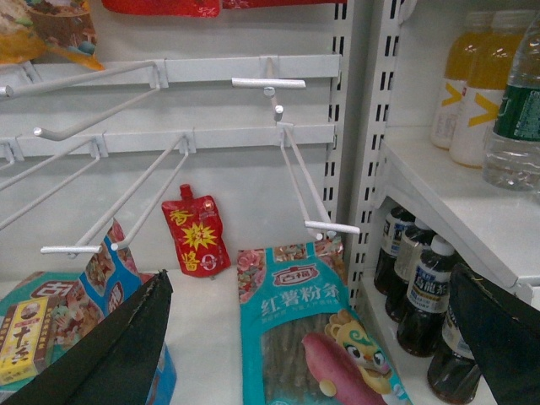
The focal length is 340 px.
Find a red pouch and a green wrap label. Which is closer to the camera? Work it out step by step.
Red pouch: at (194, 221), depth ≈ 59.6 cm
Green wrap label: at (518, 120), depth ≈ 36.1 cm
Comparison: 36.1 < 59.6
Closer to the camera: green wrap label
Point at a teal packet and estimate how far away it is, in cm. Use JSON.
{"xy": [310, 353], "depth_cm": 43.3}
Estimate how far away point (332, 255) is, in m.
0.630
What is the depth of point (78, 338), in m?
0.294
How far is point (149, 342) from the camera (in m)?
0.085
